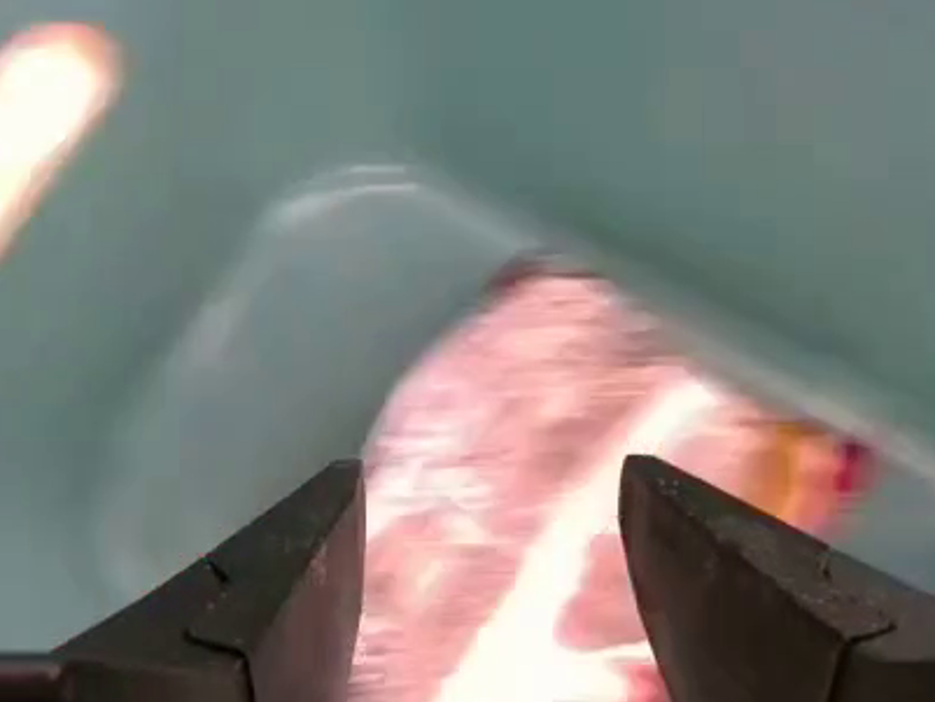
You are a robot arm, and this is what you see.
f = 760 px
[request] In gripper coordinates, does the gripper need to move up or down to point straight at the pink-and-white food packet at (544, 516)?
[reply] Shift down.
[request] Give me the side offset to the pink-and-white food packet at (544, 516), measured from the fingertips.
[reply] Approximately 0.7 in to the right.
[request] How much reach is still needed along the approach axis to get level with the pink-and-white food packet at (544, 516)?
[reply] It's 3.2 in.
